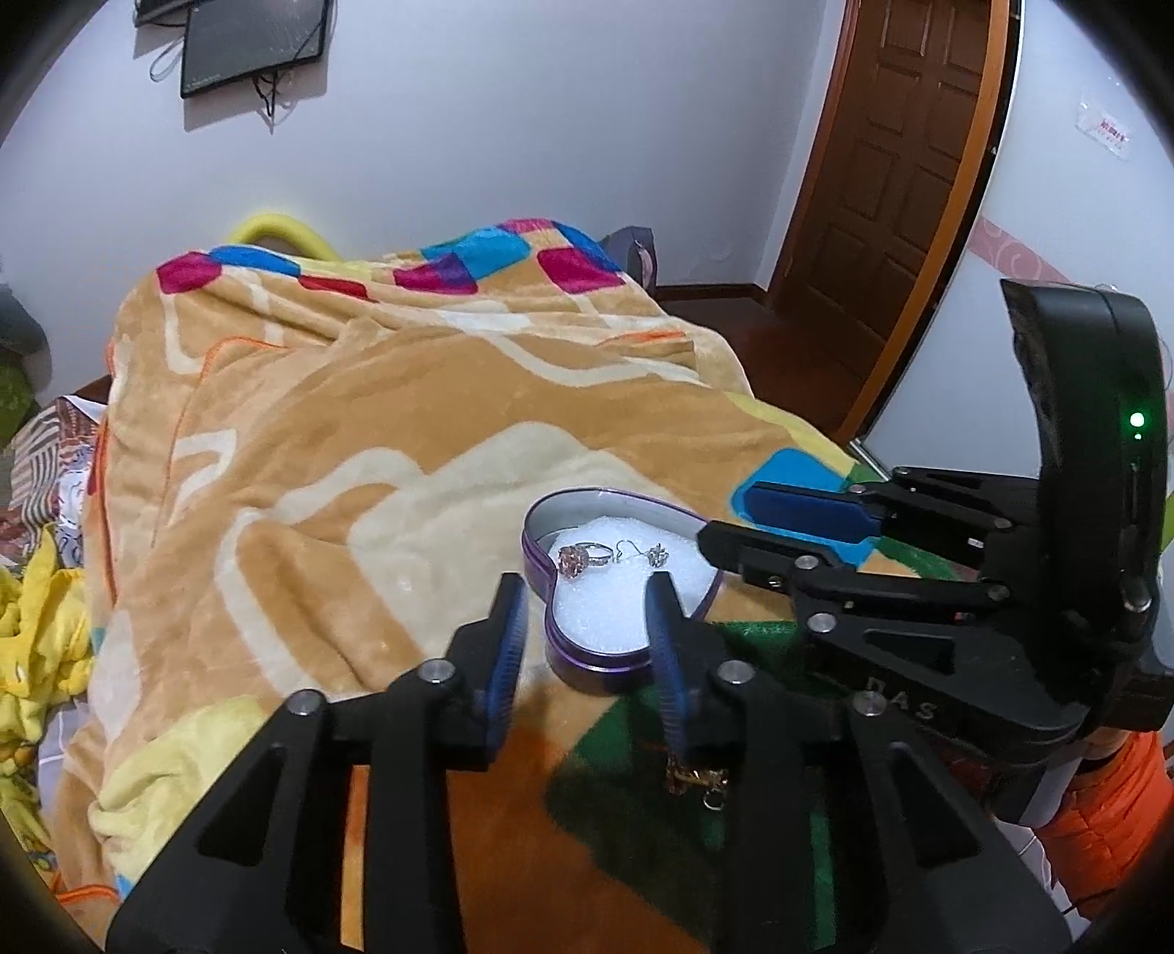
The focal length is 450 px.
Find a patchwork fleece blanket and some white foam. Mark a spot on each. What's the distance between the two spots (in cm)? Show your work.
Patchwork fleece blanket: pixel (328, 448), depth ~ 24.8 cm
White foam: pixel (601, 604), depth ~ 19.7 cm
Difference across the image ~ 18.3 cm
Depth difference = 24.8 - 19.7 = 5.1 cm
Total distance = sqrt(difference across the image**2 + depth difference**2) = sqrt(18.3**2 + 5.1**2) = 19.0 cm
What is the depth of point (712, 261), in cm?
183.0
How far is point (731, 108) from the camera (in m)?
1.251
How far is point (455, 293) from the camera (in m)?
0.602
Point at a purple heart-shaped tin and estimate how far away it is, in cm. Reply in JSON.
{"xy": [601, 674], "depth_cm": 16.9}
